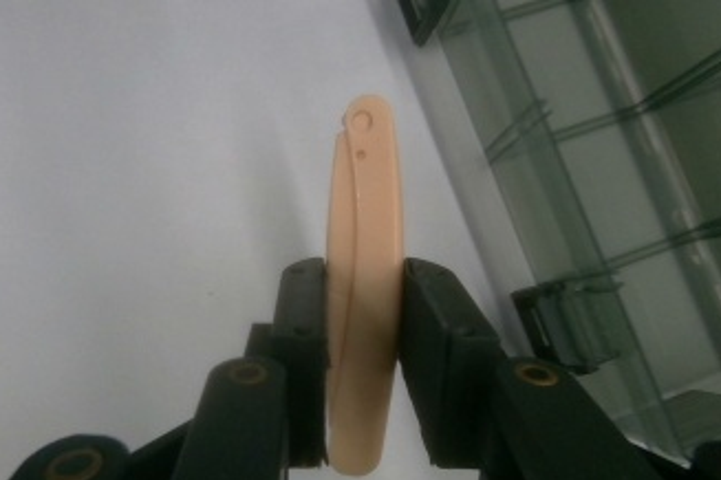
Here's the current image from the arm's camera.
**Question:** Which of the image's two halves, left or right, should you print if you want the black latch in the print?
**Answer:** right

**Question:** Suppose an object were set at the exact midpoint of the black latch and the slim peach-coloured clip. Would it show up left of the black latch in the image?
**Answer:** yes

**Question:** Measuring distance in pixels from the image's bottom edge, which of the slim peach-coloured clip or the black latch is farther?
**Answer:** the slim peach-coloured clip

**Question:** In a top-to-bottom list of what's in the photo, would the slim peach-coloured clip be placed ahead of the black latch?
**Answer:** yes

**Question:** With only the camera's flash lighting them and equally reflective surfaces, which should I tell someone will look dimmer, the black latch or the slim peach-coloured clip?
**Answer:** the black latch

